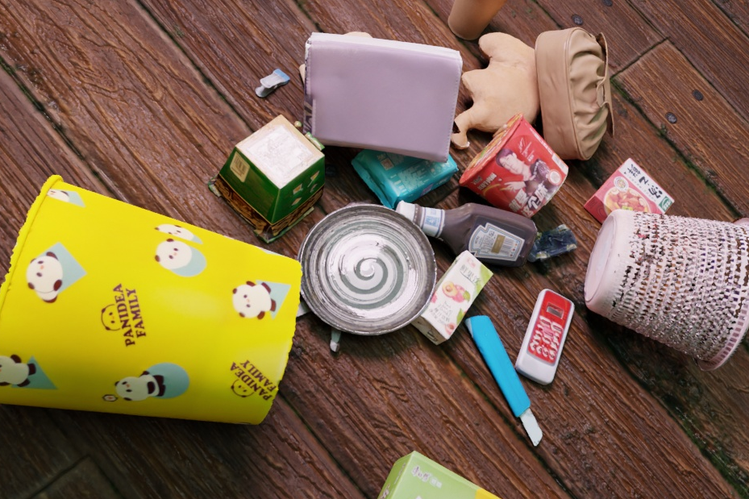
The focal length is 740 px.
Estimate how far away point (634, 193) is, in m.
1.159
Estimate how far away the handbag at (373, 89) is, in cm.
97.2
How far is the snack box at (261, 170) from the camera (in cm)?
94.2
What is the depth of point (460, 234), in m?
1.005
